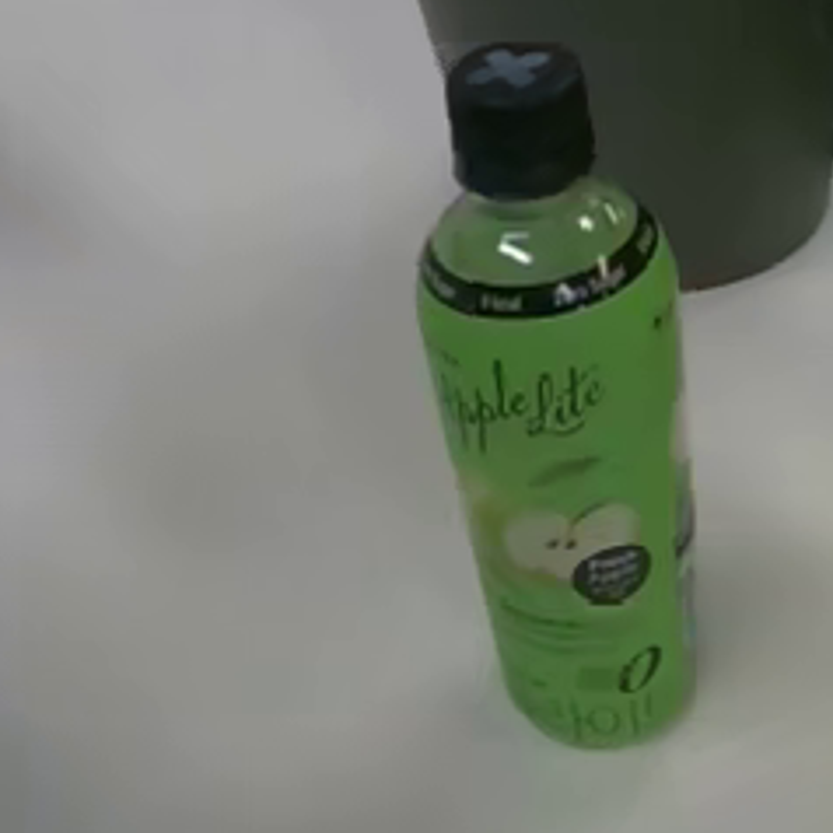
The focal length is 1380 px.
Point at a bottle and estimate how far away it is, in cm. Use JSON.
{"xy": [551, 330], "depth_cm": 30.3}
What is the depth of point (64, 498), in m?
0.52
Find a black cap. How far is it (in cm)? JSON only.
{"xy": [516, 120], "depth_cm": 28.2}
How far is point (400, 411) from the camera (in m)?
0.53
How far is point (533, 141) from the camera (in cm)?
28.6
